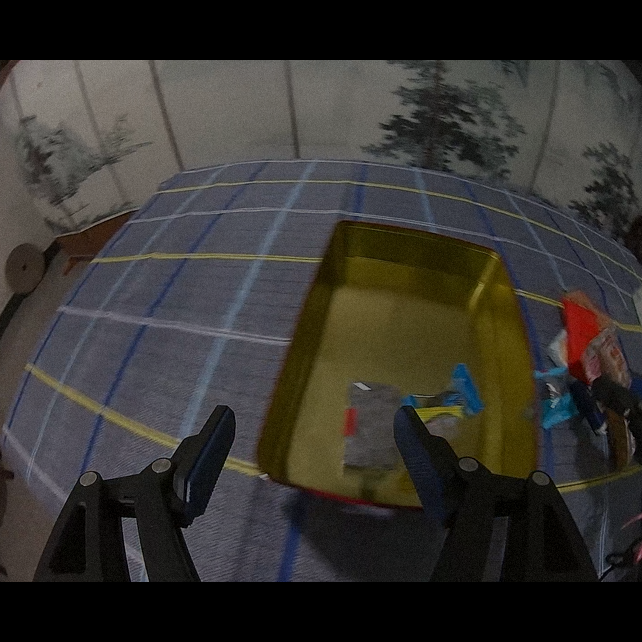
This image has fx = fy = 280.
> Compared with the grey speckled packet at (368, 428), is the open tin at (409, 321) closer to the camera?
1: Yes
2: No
2
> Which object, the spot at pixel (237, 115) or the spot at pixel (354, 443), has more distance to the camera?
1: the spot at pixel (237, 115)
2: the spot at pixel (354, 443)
1
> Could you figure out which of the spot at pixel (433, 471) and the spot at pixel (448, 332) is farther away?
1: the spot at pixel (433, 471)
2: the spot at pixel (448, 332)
2
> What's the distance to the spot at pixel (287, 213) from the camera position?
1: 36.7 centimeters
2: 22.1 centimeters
1
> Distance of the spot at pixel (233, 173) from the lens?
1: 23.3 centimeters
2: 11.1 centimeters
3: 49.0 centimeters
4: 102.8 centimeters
3
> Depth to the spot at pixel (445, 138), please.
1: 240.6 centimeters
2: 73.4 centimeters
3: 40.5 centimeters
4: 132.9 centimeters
2
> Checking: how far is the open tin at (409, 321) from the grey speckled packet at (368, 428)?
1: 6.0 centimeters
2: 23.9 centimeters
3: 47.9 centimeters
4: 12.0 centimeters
4
